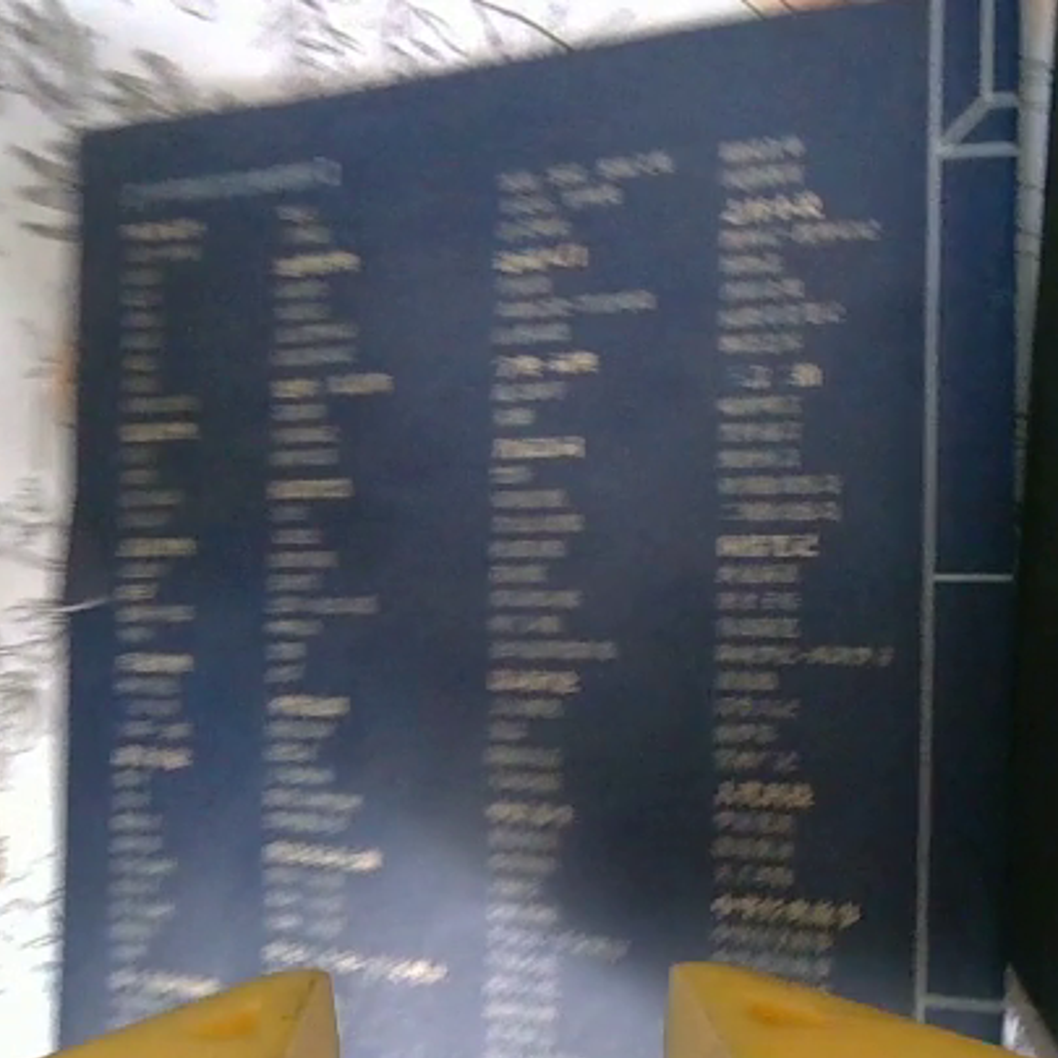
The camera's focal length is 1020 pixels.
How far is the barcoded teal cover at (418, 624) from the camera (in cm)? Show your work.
Physical size ~ 13.0 cm
Edges: (72, 622), (1010, 629)
Size in the image = sqrt((1010 - 72)**2 + (629 - 622)**2) = 938 px
Distance from the camera = focal length * physical size / size in the image = 1020 * 13.0 / 938 = 14.1 cm
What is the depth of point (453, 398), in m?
0.14
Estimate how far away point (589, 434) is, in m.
0.13
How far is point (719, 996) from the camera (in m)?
0.08
